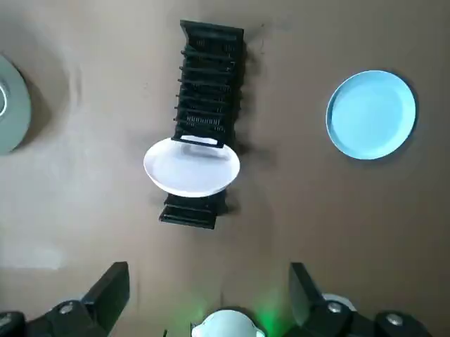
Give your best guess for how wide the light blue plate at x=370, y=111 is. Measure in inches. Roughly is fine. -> 7 inches.
